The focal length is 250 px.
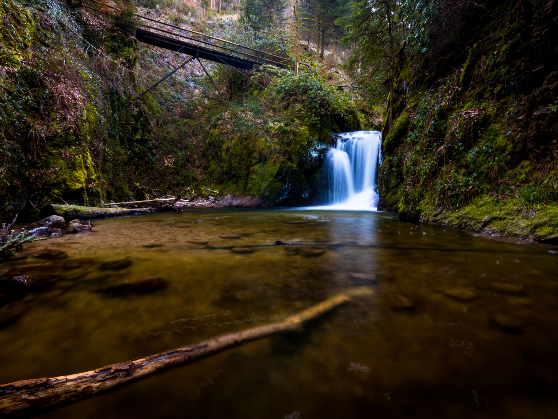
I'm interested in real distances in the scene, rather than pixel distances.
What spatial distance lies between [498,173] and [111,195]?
10745mm

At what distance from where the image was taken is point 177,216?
776 centimetres

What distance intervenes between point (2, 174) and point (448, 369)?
306 inches

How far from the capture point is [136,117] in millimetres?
11170

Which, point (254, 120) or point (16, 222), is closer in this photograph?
point (16, 222)

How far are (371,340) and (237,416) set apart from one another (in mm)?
838

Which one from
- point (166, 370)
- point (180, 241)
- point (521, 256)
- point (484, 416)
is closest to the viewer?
point (484, 416)

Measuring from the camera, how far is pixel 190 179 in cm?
1290

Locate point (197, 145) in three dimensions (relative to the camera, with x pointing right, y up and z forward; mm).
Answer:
(-4484, 3543, 14097)

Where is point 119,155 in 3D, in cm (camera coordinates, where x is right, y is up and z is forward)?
(-610, 208, 989)

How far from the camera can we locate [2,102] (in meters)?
5.27

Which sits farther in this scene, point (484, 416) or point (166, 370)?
point (166, 370)

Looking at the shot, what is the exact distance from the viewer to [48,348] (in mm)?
1444

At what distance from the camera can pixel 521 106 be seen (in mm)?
4576

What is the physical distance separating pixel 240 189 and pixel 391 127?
23.0 feet

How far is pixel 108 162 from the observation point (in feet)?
29.6

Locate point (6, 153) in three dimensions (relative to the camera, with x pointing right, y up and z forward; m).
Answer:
(-5.57, 1.14, 5.36)

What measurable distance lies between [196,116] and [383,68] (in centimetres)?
1059

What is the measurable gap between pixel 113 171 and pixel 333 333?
10.2 meters

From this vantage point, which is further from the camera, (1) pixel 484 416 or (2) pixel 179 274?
(2) pixel 179 274

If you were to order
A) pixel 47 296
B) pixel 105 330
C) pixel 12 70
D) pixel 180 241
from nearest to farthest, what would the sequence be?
pixel 105 330
pixel 47 296
pixel 180 241
pixel 12 70

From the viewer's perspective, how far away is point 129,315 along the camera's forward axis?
179 cm

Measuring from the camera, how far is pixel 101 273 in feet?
8.77
